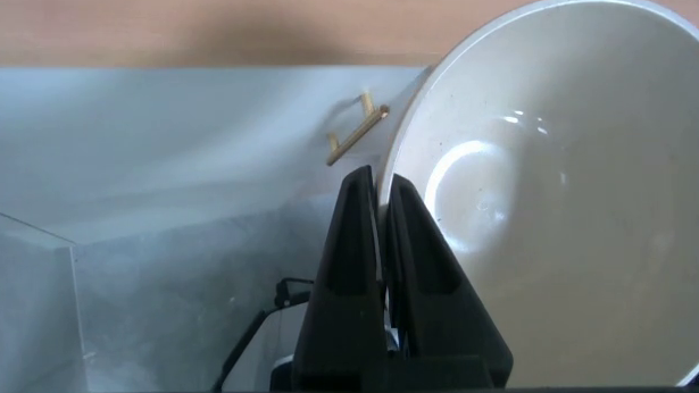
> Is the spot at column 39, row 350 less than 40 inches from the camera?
yes
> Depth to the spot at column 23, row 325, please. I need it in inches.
22.4
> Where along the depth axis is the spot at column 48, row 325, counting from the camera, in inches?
25.6
